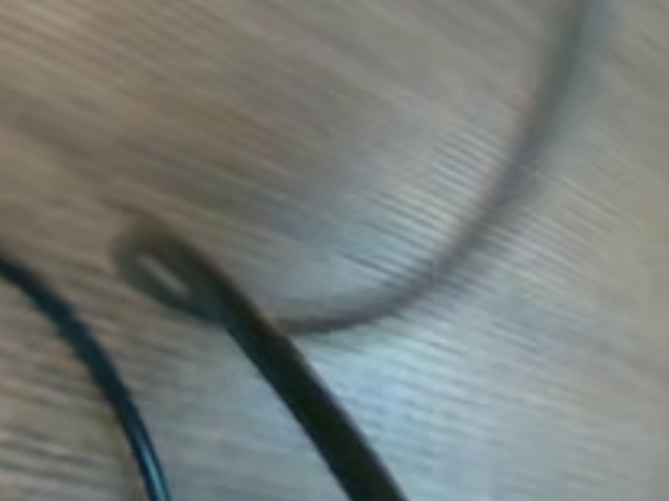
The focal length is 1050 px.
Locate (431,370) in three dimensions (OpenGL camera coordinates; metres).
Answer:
(0.020, -0.025, -0.215)

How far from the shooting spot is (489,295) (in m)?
0.22

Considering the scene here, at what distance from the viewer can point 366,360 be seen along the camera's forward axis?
0.672ft

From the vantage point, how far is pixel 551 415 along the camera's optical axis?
0.783 ft

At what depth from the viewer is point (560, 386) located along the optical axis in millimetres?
239

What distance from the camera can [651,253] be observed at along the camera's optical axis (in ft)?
0.82

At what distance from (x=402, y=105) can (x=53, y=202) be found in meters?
0.07

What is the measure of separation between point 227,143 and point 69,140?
28 mm

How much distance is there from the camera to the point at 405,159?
0.663ft

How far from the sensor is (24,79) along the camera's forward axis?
0.16 m

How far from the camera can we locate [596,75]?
22.9 cm

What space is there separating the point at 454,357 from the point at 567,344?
3.4 centimetres

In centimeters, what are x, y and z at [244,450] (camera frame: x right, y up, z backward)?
(-1.7, -3.7, -19.2)

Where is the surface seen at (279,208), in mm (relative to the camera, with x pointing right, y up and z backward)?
(-10, 7, -187)

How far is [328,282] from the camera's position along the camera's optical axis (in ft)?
0.64

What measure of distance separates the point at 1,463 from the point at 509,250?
0.11m

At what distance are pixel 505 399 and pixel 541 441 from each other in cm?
1.7
